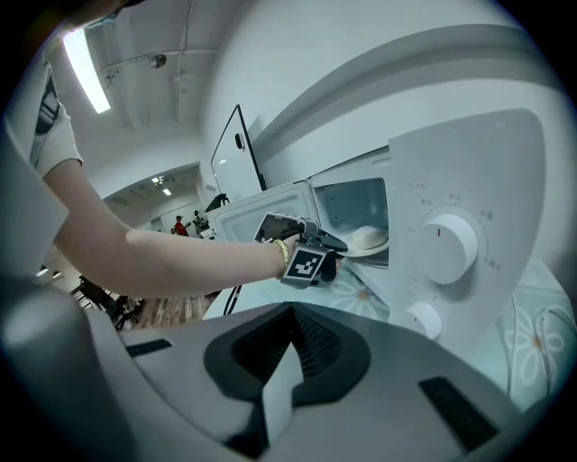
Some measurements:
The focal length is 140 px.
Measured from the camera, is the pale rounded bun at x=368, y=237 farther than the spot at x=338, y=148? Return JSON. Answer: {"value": false}
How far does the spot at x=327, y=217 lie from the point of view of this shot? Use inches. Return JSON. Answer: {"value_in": 17.2}
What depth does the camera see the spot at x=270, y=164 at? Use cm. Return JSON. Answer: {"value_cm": 120.6}
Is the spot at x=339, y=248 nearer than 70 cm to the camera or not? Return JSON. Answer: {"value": true}
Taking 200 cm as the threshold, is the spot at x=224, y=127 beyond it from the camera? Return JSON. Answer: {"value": false}
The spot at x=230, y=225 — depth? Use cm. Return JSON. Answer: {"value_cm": 43.2}
